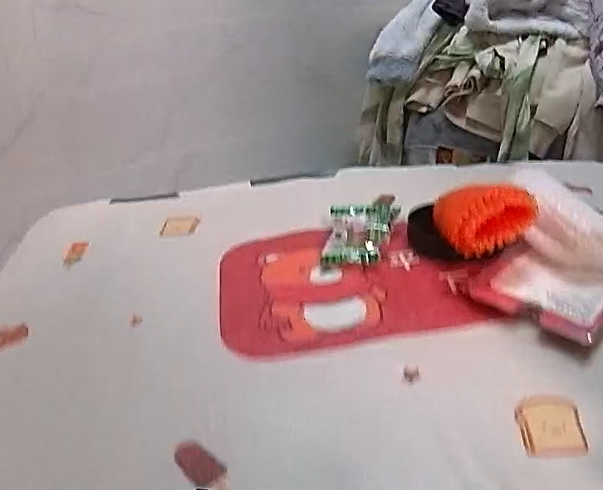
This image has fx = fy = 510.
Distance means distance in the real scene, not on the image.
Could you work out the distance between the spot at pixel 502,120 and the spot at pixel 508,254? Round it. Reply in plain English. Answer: In the real scene, the spot at pixel 502,120 and the spot at pixel 508,254 are separated by 58 centimeters, point to point.
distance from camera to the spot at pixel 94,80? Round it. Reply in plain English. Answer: By my estimate, the spot at pixel 94,80 is 104 centimeters from the camera.
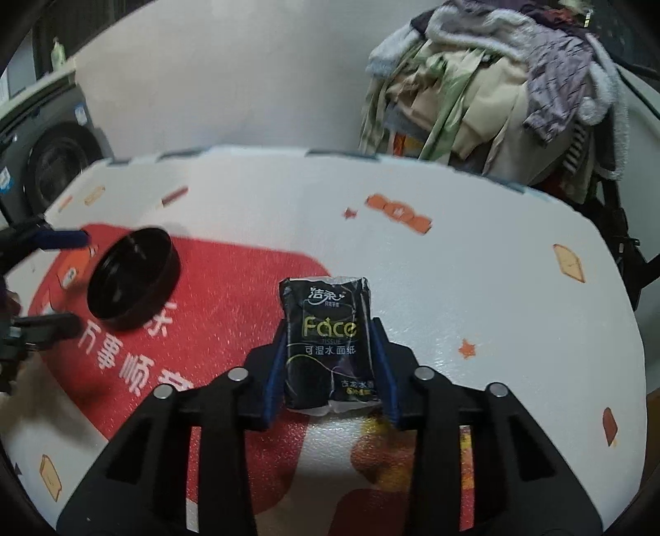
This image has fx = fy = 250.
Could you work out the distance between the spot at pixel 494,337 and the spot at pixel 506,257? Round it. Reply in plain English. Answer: In the real scene, the spot at pixel 494,337 and the spot at pixel 506,257 are separated by 8 centimeters, point to point.
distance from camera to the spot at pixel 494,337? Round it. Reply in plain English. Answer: By my estimate, the spot at pixel 494,337 is 13 centimeters from the camera.
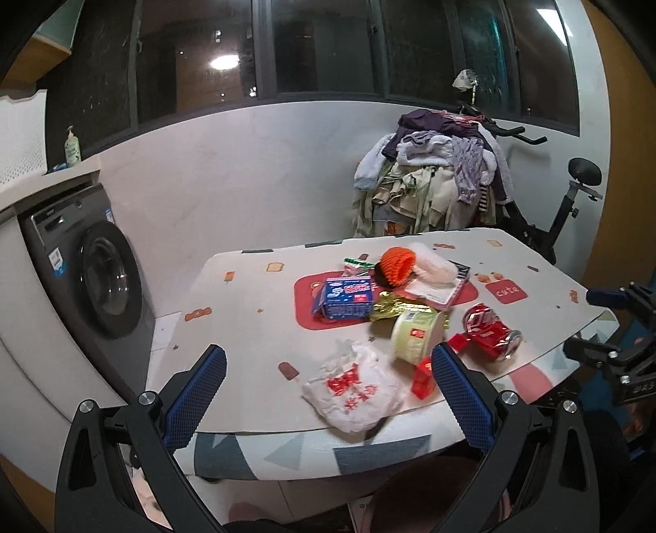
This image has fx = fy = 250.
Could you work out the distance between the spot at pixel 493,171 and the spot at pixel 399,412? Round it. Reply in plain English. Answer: In the real scene, the spot at pixel 493,171 and the spot at pixel 399,412 are separated by 102 centimeters, point to point.
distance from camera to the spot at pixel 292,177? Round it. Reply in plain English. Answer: By my estimate, the spot at pixel 292,177 is 119 centimeters from the camera.
